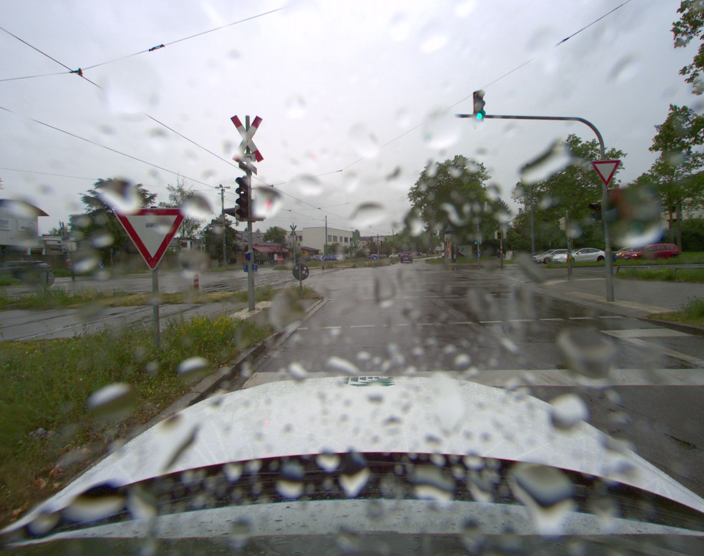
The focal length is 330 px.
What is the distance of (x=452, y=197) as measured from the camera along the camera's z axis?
180 feet

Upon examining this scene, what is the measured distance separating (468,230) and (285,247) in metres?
36.3

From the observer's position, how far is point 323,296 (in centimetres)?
1129

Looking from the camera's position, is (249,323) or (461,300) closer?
(249,323)

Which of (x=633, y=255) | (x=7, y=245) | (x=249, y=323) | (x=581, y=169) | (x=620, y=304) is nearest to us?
(x=249, y=323)

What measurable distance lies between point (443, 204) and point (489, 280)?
1390 inches

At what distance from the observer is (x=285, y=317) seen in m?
8.02

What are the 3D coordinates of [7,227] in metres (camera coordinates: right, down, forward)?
(-43.96, -6.43, 43.38)

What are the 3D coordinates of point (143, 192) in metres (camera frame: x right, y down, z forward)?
(-42.64, -17.48, 68.27)

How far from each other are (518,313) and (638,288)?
6.27m

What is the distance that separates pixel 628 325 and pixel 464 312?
10.4 feet

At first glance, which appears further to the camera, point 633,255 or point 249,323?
point 633,255

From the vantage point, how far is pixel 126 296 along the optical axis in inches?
529

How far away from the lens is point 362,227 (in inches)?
1410

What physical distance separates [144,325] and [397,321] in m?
4.92

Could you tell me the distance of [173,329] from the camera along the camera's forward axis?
6.37 m

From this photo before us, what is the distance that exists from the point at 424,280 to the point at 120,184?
257 ft

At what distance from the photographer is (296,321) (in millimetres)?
7654

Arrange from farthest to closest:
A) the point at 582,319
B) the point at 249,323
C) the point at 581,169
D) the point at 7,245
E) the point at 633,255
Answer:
1. the point at 7,245
2. the point at 581,169
3. the point at 633,255
4. the point at 582,319
5. the point at 249,323

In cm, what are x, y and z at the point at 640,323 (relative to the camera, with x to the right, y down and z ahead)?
(575, 89, 655)

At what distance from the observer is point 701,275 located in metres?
11.8

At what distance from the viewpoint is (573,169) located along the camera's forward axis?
35.3m

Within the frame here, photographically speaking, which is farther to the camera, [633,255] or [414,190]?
[414,190]
